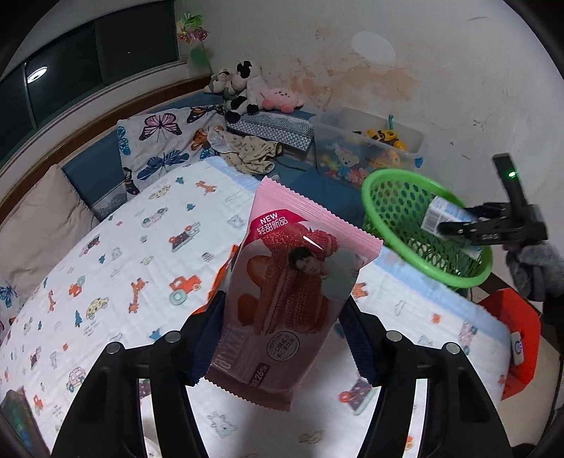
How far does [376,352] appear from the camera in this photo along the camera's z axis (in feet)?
0.227

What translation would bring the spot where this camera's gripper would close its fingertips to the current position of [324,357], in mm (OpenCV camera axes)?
(41, 75, 48)

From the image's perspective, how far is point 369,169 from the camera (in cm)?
71.5

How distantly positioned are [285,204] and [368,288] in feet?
0.538

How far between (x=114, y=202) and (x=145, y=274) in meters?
0.896

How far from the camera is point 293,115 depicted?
3.159 ft

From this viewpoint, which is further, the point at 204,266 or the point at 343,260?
the point at 204,266

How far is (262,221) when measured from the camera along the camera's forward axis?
0.108 meters

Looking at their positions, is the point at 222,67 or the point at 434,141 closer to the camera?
the point at 434,141

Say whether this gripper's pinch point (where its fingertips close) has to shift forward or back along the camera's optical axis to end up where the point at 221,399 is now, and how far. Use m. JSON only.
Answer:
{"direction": "forward", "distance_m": 0.022}

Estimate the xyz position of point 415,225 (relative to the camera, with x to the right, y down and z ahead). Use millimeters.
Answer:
(307, -32, 428)

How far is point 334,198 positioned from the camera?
0.794 m

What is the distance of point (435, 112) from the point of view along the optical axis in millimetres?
598

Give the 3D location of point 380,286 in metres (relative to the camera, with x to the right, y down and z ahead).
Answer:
(0.112, 0.053, 0.224)

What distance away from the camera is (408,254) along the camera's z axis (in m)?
0.227

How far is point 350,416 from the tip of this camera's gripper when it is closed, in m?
0.136

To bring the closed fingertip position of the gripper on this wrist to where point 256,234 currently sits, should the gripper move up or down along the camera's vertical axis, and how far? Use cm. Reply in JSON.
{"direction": "up", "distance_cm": 3.8}

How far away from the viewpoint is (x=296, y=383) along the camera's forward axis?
0.350 feet

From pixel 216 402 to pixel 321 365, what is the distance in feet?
0.340

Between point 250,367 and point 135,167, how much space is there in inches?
40.14

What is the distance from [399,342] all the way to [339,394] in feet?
0.423

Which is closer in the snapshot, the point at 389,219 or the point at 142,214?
the point at 142,214

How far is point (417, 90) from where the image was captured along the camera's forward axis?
23.16 inches

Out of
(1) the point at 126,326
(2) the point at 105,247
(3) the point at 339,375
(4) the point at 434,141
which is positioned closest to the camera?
(3) the point at 339,375

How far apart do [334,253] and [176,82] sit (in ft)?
6.116

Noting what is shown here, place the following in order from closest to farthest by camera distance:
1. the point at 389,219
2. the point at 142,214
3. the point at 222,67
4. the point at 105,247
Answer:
1. the point at 105,247
2. the point at 142,214
3. the point at 389,219
4. the point at 222,67

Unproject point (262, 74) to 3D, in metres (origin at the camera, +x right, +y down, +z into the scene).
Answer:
(-0.113, -0.972, 1.005)
